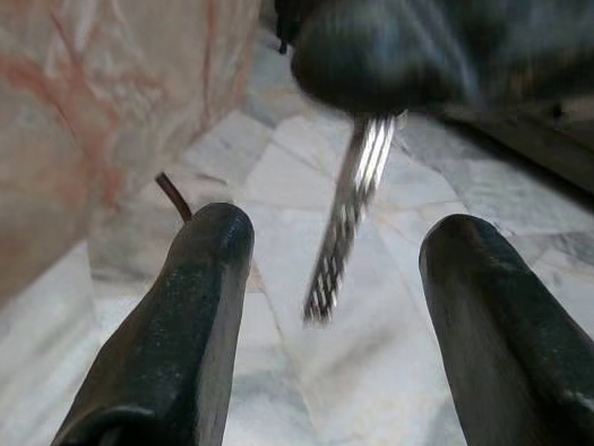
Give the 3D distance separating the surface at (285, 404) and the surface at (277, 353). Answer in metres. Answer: 0.090
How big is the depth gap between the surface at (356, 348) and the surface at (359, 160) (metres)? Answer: 0.795
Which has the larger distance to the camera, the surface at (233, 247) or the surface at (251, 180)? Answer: surface at (251, 180)
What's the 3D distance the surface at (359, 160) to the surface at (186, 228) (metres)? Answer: 0.041
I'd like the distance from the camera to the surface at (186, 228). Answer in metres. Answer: 0.099
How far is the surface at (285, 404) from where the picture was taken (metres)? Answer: 0.780
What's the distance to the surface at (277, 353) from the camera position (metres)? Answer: 0.831
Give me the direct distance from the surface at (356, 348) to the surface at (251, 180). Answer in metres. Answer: 0.447
